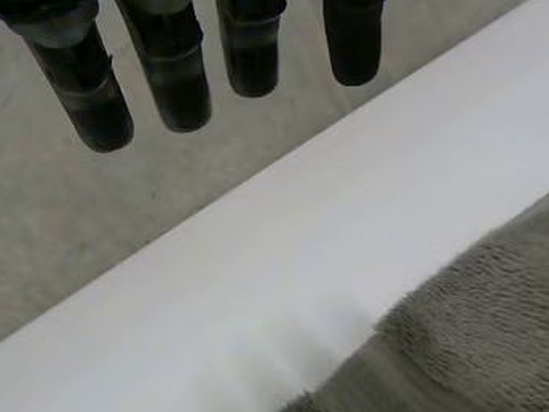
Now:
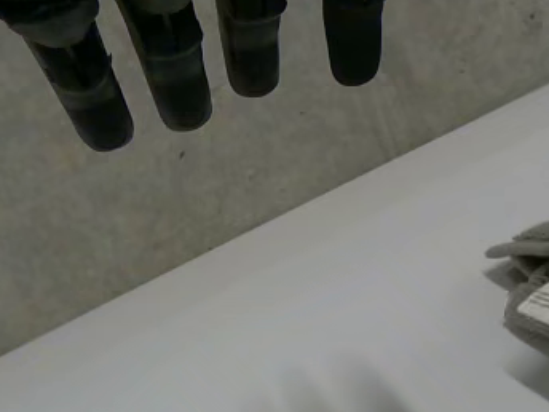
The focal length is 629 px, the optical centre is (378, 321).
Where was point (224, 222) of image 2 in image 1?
[159, 210]
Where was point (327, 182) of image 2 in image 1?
[276, 149]
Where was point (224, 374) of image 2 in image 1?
out of view
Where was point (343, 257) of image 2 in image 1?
[319, 253]
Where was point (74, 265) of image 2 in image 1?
out of view
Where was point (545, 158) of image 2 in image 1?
[545, 107]
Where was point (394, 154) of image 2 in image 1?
[349, 107]
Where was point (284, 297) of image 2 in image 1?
[255, 314]
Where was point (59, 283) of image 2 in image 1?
out of view
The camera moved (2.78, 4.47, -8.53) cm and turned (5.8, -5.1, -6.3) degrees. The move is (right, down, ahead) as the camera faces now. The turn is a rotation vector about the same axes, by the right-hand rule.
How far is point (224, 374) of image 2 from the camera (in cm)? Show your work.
Same point in image 1: out of view, so can't triangulate
Estimated depth ≈ 38.7 cm
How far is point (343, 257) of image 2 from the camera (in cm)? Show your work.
Same point in image 1: (319, 253)
Lens distortion: small
Corrected for the turn = (319, 253) rotated by (-5.8, 5.1, 6.3) degrees = (380, 314)
Shift in y = 314 − 257 = 57 px
Pixels from centre = 314 − 321 = -7 px
Depth = (focal length × move down − pixels from centre × move ahead) ÷ shift = (629 × 4.47 − (-7) × (-8.53)) ÷ 57 = (2811.63 − 59.71) ÷ 57 = 2751.92 ÷ 57 = 48.3 cm
